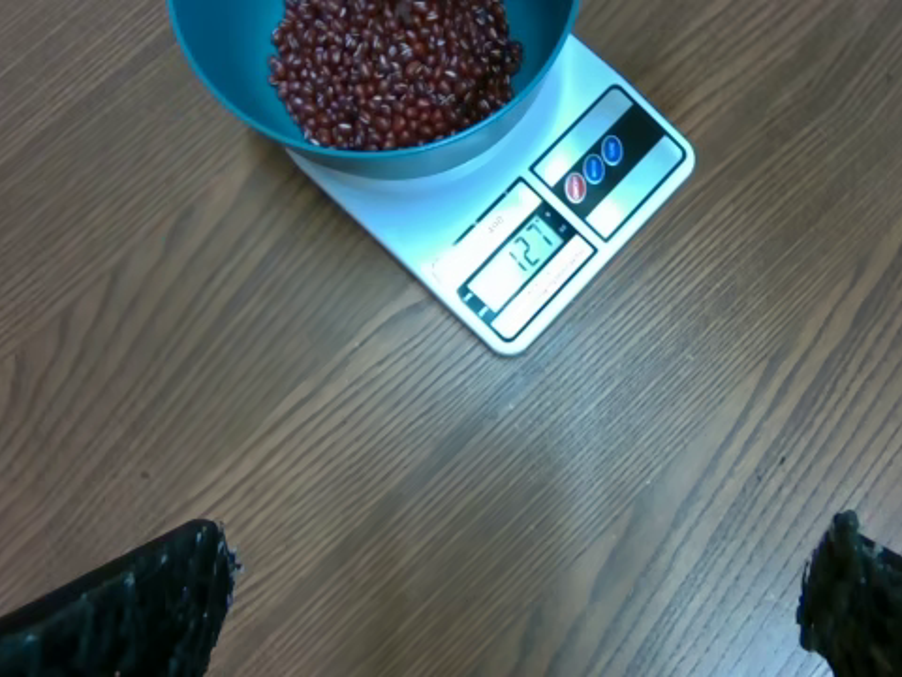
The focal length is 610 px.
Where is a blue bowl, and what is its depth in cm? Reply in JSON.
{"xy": [232, 46], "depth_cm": 26.9}
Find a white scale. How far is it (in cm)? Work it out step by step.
Pixel: (508, 226)
Endpoints: (401, 261), (595, 56)
Span in pixels = √((595 - 401)² + (261 - 56)²) = 282 px
Actual span ≈ 15.0 cm
Depth = focal length · actual span / span in pixels = 610 · 15.0 / 282 = 32.4 cm
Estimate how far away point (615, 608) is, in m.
0.30
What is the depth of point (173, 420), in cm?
31.3
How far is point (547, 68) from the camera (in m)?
0.24
